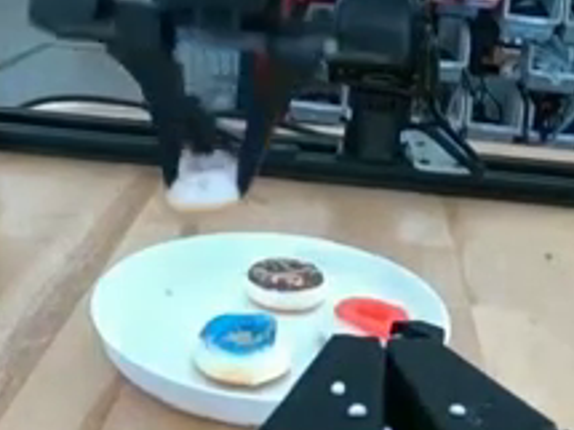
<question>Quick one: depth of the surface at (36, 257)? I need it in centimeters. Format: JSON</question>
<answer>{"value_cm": 55.8}</answer>
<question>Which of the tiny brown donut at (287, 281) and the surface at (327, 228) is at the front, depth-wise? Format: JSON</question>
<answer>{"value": "tiny brown donut at (287, 281)"}</answer>
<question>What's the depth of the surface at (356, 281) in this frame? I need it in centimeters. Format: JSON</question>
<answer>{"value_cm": 53.1}</answer>
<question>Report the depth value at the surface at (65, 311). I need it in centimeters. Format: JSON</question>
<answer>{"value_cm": 49.4}</answer>
